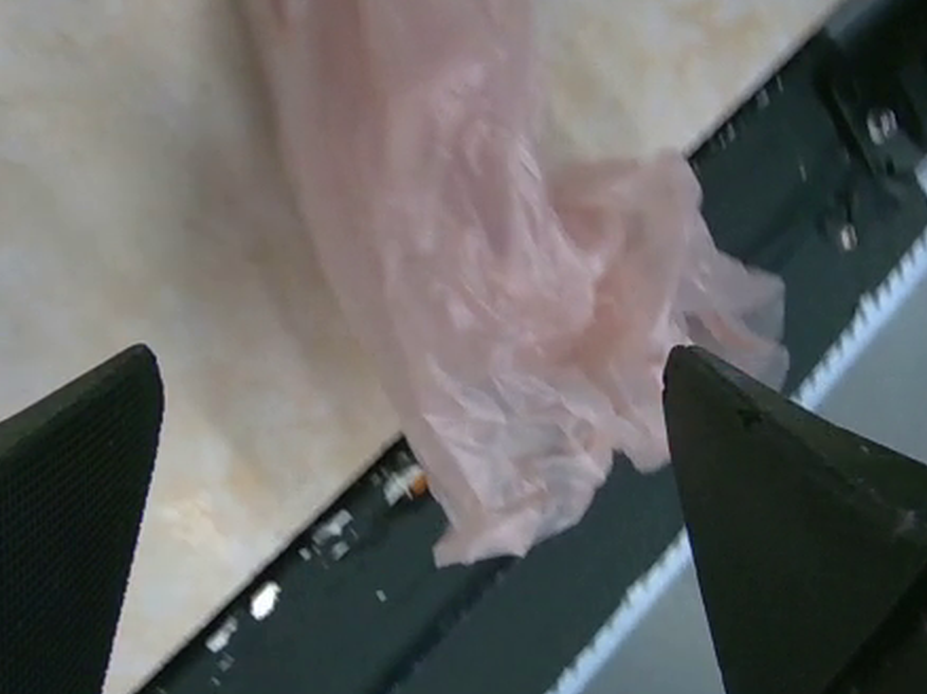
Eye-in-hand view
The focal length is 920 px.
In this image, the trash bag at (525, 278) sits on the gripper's right.
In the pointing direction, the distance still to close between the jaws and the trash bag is 10.1 cm.
